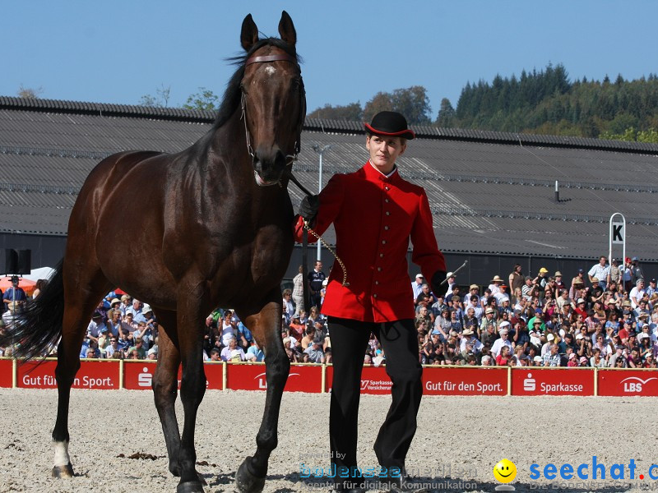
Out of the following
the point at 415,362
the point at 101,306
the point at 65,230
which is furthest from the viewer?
the point at 65,230

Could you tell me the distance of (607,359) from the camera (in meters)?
19.4

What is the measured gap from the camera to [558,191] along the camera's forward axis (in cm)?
4069

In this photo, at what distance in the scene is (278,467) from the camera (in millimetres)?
7500

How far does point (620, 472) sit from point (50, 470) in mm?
3951

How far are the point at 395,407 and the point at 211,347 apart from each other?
11906mm

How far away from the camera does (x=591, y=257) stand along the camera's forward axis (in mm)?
33713

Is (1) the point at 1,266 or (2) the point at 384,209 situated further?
(1) the point at 1,266

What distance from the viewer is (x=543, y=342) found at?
1937 centimetres

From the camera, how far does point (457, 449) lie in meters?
8.81

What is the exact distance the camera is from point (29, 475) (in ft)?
23.0

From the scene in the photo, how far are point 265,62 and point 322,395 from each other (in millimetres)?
11026

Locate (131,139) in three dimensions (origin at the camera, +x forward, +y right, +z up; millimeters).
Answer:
(37064, -6912, 3751)

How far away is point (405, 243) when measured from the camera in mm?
6147

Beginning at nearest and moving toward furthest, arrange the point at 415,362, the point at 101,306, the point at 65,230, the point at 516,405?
the point at 415,362
the point at 516,405
the point at 101,306
the point at 65,230

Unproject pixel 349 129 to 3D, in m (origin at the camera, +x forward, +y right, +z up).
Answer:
(41.80, 0.79, 4.61)

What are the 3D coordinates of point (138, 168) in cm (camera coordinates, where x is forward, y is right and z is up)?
(753, -135, 56)

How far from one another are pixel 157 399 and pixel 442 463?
2.12 metres

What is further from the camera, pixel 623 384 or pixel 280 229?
pixel 623 384

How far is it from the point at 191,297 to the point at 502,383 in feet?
42.0

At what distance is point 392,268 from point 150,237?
165 cm

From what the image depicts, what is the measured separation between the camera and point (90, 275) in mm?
7863

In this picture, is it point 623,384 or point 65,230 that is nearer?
point 623,384
